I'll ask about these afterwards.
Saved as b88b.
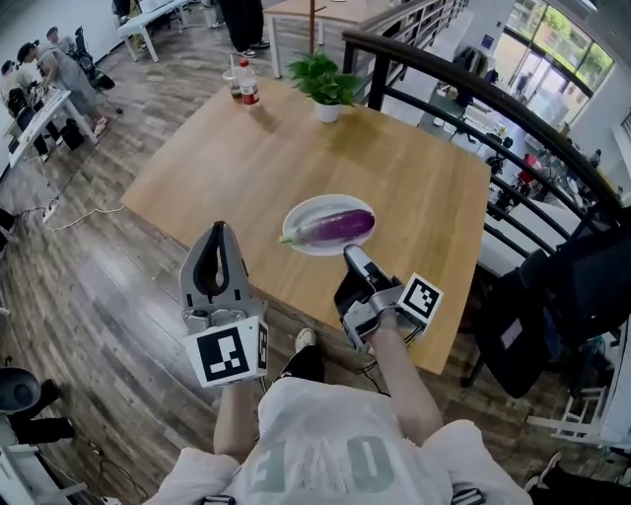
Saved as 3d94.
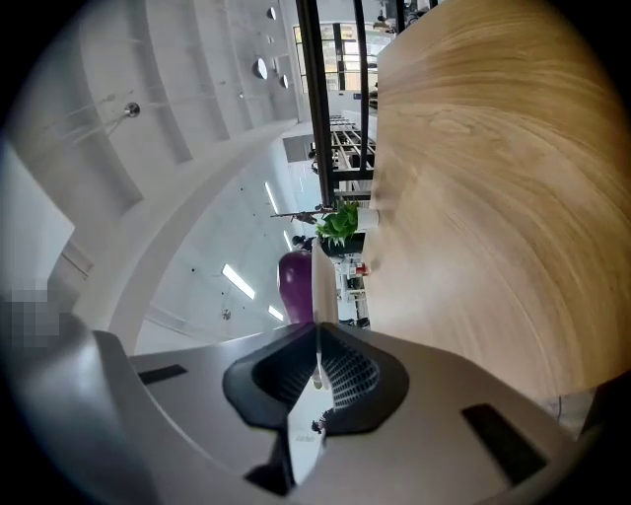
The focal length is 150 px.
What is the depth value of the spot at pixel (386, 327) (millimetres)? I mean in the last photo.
476 mm
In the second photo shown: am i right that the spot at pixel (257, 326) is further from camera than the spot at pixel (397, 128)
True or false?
true
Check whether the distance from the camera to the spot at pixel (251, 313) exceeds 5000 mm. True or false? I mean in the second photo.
false
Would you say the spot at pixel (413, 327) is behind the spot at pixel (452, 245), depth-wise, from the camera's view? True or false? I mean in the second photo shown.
true
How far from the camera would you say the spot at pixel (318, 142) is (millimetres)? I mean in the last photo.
537 mm
